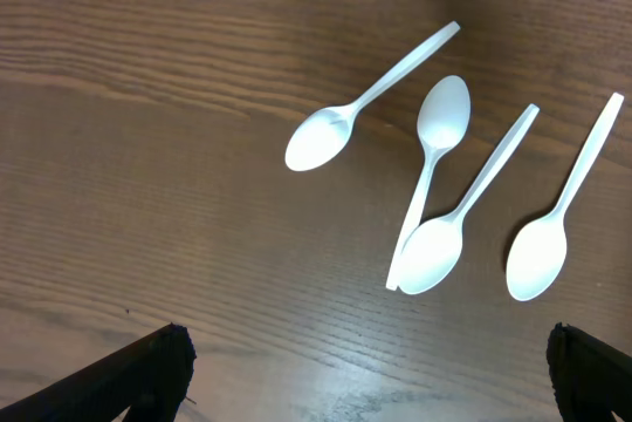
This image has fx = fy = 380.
The white spoon located at (431, 252): how far in front of the fingers, along the direction the hand points? 16.6 cm.
With respect to the gripper, is the white spoon located at (431, 252) located on the left or on the right? Right.
